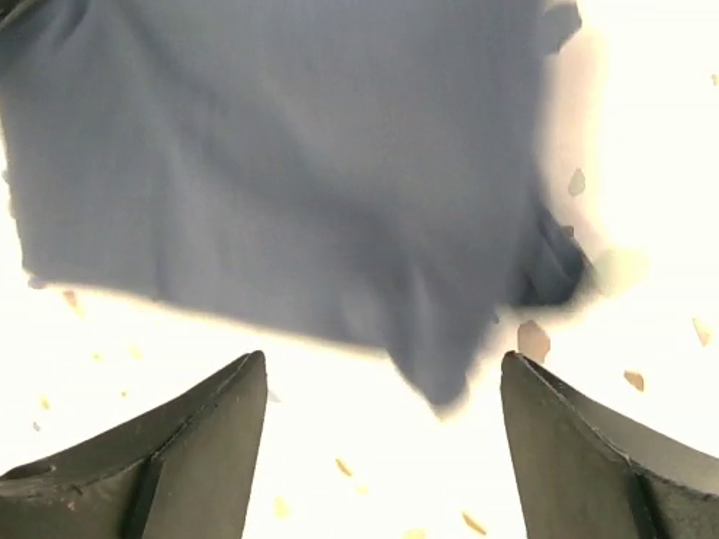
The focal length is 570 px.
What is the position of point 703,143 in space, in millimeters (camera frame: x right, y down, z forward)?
(98, -36, 159)

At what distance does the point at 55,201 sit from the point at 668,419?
0.281 meters

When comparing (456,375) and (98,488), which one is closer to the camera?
(98,488)

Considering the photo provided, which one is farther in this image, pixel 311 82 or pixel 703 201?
pixel 311 82

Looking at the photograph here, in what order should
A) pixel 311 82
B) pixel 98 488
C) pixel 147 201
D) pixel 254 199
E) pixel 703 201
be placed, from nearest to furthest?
1. pixel 98 488
2. pixel 703 201
3. pixel 311 82
4. pixel 254 199
5. pixel 147 201

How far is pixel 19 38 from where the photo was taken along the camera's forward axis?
257mm

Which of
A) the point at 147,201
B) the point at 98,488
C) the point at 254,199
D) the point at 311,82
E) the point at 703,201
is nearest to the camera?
the point at 98,488

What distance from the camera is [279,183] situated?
224 millimetres

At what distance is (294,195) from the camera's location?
0.732ft

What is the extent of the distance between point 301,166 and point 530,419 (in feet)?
0.441

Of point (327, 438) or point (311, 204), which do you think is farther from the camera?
point (327, 438)

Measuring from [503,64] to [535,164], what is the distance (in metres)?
0.032

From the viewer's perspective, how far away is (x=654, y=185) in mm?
168

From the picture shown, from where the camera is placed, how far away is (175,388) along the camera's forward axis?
0.952ft

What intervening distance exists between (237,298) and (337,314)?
0.161 feet

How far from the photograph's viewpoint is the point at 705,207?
0.164 metres

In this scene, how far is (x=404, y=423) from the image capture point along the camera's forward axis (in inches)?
9.30

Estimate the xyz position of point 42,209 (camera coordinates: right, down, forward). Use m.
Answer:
(-0.155, -0.029, 0.288)

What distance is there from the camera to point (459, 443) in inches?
8.97

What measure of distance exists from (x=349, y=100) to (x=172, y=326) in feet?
0.467

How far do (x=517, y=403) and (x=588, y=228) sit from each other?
0.246 ft

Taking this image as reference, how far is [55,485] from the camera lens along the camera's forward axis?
0.062 meters

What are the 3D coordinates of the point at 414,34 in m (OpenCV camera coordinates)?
(0.018, -0.075, 0.184)
